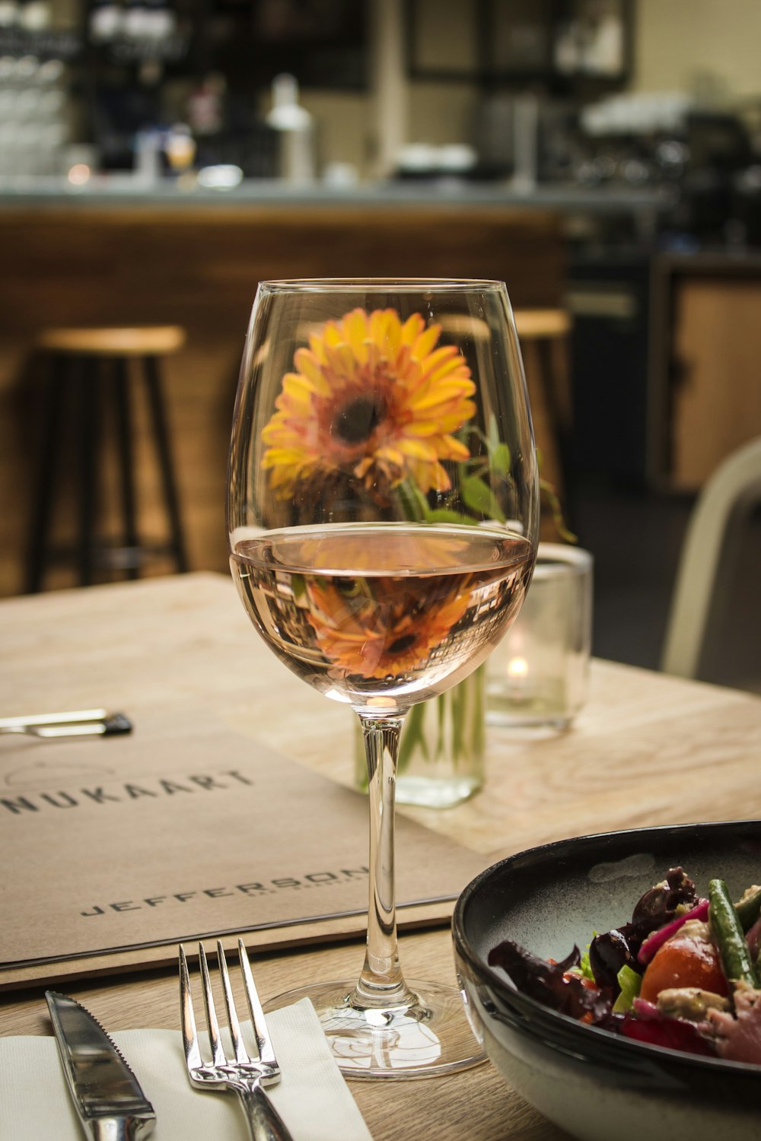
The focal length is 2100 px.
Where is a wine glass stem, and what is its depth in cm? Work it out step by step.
Position in the image: (382, 869)
Opposite edges: (380, 718), (382, 1005)
Apparent size = √((382 - 380)² + (1005 - 718)²) = 287 px
Actual size ≈ 8.0 cm
Depth = focal length × actual size / apparent size = 2100 × 8.0 / 287 = 58.5 cm
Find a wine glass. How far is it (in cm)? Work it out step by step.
Position in the image: (381, 558)
Opposite edges: (376, 278), (386, 1072)
Apparent size = √((386 - 376)² + (1072 - 278)²) = 794 px
Actual size ≈ 21.9 cm
Depth = focal length × actual size / apparent size = 2100 × 21.9 / 794 = 57.9 cm
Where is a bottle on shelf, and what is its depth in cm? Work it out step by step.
Position in the image: (292, 131)
Opposite edges: (282, 74), (300, 182)
Apparent size = √((300 - 282)² + (182 - 74)²) = 109 px
Actual size ≈ 24.8 cm
Depth = focal length × actual size / apparent size = 2100 × 24.8 / 109 = 477.8 cm
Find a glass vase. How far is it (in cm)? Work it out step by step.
Position in the image: (438, 748)
Opposite edges: (396, 799), (485, 666)
Apparent size = √((485 - 396)² + (799 - 666)²) = 160 px
Actual size ≈ 5.8 cm
Depth = focal length × actual size / apparent size = 2100 × 5.8 / 160 = 76.1 cm
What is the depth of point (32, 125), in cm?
353.9
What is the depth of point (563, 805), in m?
0.750
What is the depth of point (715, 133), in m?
5.413
